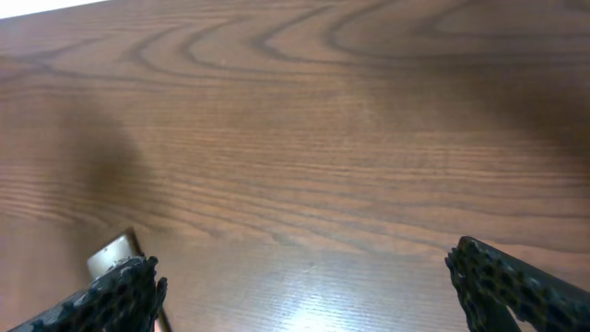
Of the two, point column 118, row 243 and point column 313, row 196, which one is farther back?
point column 118, row 243
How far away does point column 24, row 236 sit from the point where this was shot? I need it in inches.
17.6 in
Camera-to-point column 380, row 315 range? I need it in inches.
11.7 in
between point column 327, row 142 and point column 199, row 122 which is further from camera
point column 199, row 122
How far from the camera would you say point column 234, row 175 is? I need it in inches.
14.3 in
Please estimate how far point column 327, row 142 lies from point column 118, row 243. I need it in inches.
11.7 in
